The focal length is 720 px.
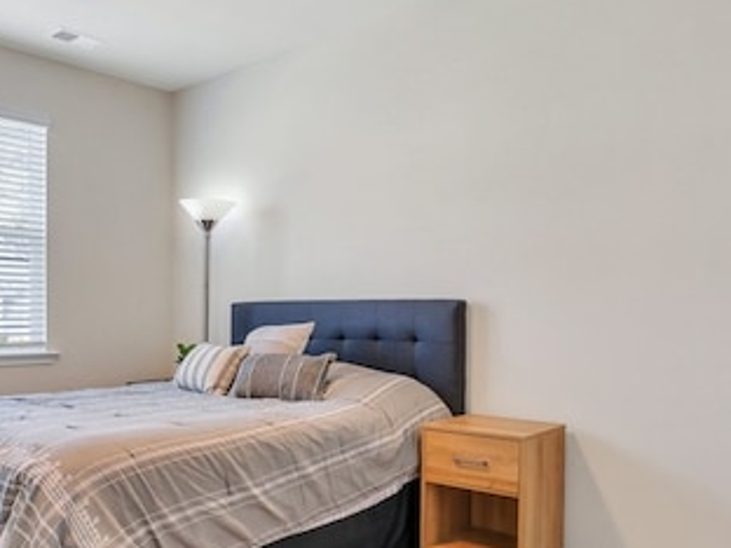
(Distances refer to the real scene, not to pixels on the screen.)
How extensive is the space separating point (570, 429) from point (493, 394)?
0.38m

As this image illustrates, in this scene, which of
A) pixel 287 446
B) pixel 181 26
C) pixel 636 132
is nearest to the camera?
pixel 287 446

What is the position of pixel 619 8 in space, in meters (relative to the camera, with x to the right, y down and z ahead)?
(1.02, -1.08, 3.22)

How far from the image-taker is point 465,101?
363 cm

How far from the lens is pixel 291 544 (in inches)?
98.7

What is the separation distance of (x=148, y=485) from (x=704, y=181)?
92.4 inches

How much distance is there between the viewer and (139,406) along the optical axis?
2961 mm

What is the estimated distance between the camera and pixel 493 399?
3.45 metres

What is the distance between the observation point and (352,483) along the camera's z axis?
280cm

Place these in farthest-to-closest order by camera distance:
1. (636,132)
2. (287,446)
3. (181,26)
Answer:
(181,26)
(636,132)
(287,446)

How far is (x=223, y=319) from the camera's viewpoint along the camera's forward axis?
15.4ft

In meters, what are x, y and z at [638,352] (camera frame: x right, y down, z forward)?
(1.08, 0.33, 3.08)

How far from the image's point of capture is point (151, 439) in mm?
2198

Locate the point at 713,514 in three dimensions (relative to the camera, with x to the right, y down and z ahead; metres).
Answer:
(1.30, 0.92, 2.89)

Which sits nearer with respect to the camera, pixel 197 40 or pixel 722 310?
pixel 722 310

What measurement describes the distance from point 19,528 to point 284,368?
162cm

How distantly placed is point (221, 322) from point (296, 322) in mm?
856

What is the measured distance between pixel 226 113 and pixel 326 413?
8.35 feet

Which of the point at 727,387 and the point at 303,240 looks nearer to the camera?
the point at 727,387

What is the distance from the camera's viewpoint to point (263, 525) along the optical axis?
7.78ft

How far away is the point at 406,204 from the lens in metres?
3.80

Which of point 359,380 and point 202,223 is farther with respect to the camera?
point 202,223

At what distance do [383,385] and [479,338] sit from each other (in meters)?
0.53
